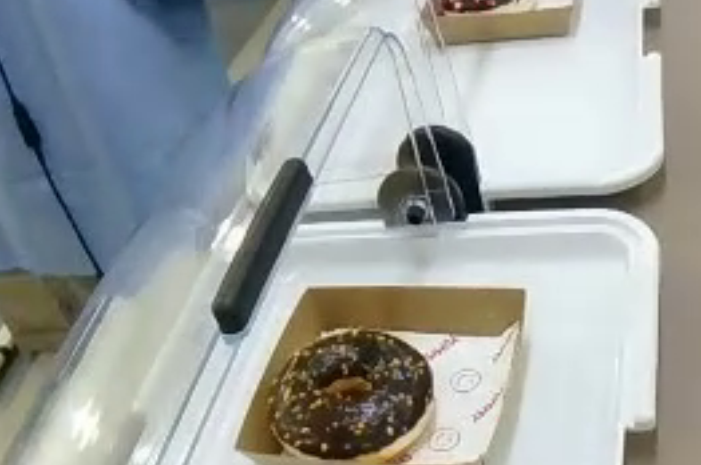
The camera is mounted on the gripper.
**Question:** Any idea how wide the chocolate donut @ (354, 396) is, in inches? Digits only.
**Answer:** 3.5

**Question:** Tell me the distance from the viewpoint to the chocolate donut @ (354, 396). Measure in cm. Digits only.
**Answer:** 52.3

